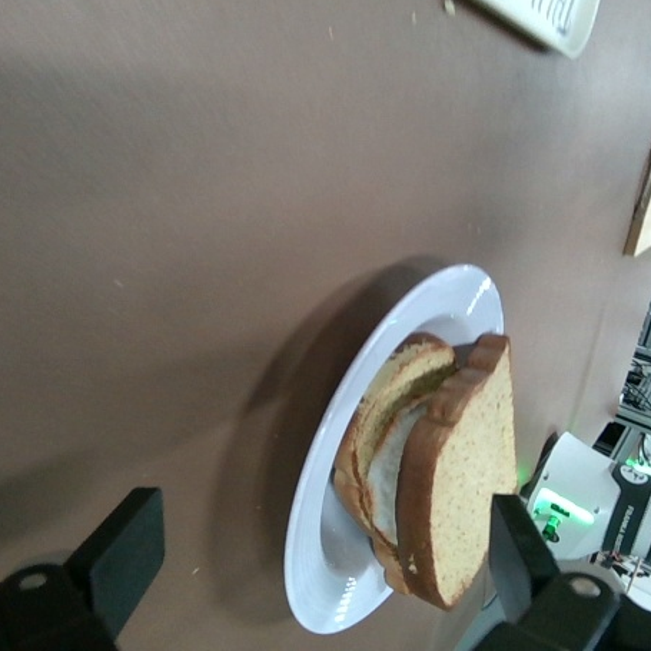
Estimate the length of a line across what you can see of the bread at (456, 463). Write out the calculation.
Physical size ≈ 12.8 cm
Edge pixels: (456, 374), (456, 603)
Size in pixels = 603 - 374 = 229 px
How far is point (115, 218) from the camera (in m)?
0.165
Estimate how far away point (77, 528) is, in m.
0.187
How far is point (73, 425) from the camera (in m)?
0.174
